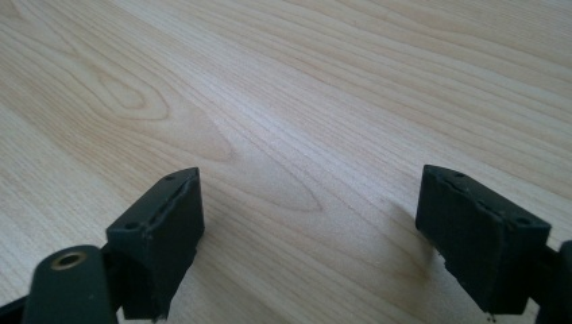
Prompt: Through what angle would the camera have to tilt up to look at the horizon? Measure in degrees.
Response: 61 degrees

